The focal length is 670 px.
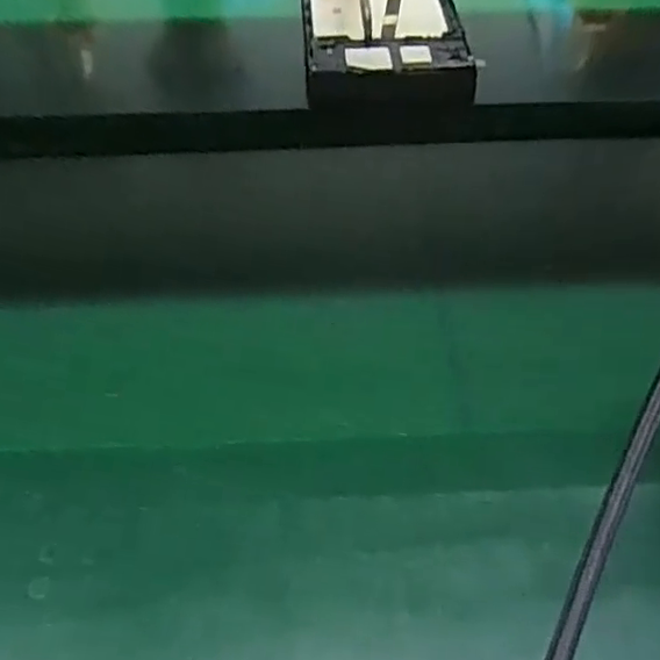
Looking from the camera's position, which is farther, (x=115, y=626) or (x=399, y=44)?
(x=399, y=44)

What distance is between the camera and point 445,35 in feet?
2.166

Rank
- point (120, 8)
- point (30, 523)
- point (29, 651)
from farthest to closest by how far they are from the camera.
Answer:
point (120, 8) → point (30, 523) → point (29, 651)

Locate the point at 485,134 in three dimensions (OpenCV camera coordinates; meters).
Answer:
(0.145, -0.182, 0.639)

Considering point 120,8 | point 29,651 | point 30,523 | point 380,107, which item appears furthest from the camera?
point 120,8

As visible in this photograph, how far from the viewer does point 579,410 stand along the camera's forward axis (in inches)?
15.63

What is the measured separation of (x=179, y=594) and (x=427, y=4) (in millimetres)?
615

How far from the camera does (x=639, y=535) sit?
13.92 inches

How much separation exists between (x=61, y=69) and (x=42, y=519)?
1131 millimetres

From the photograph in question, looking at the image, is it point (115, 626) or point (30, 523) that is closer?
point (115, 626)

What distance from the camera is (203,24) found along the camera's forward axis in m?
1.344

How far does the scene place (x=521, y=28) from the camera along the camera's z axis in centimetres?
105.2

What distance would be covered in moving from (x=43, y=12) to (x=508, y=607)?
123.2 centimetres

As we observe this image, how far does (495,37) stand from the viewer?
3.510ft

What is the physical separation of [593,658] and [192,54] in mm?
1329

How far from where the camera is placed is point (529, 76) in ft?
3.497

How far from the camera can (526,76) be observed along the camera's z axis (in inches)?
42.04

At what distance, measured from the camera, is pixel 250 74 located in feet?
4.718

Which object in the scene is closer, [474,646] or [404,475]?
[474,646]

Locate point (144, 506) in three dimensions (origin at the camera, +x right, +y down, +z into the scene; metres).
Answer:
(-0.102, 0.097, 0.367)

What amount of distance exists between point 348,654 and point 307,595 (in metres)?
0.036

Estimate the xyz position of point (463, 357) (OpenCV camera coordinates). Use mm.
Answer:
(89, 19, 449)

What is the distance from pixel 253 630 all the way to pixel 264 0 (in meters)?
1.290
